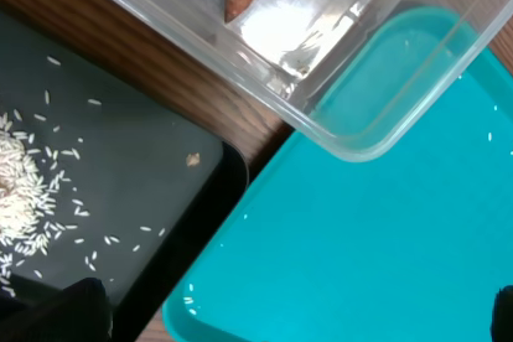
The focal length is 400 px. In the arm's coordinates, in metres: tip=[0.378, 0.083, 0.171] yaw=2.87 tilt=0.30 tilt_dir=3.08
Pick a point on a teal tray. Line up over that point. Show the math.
Teal tray: at (359, 258)
Where the gripper would land: (219, 108)
Gap right in the image ≈ 0.104 m
Gap up in the image ≈ -0.134 m
Image right, in the arm's axes = (cos(yaw), sin(yaw)) = (cos(2.87), sin(2.87)) = (-0.963, 0.268)
Image up, in the arm's axes = (-sin(yaw), cos(yaw)) = (-0.268, -0.963)
Move = gap right × image right + gap up × image up = 0.104 × (-0.963, 0.268) + (-0.134) × (-0.268, -0.963) = (-0.064, 0.157) m
Target = tip + move = (0.378, 0.083) + (-0.064, 0.157) = (0.314, 0.240) m
Distance to move = √((-0.064)² + 0.157²) = 0.170 m
Lined up already (within 0.02 m)? 0.170 ≥ 0.02, so no
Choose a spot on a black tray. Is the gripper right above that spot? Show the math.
Black tray: at (143, 188)
Where the gripper would land: (219, 108)
Gap right in the image ≈ -0.052 m
Gap up in the image ≈ -0.048 m
Image right, in the arm's axes = (cos(yaw), sin(yaw)) = (cos(2.87), sin(2.87)) = (-0.963, 0.268)
Image up, in the arm's axes = (-sin(yaw), cos(yaw)) = (-0.268, -0.963)
Move = gap right × image right + gap up × image up = -0.052 × (-0.963, 0.268) + (-0.048) × (-0.268, -0.963) = (0.063, 0.032) m
Target = tip + move = (0.378, 0.083) + (0.063, 0.032) = (0.441, 0.115) m
Distance to move = √(0.063² + 0.032²) = 0.071 m
Lined up (within 0.02 m)? 0.071 ≥ 0.02, so no
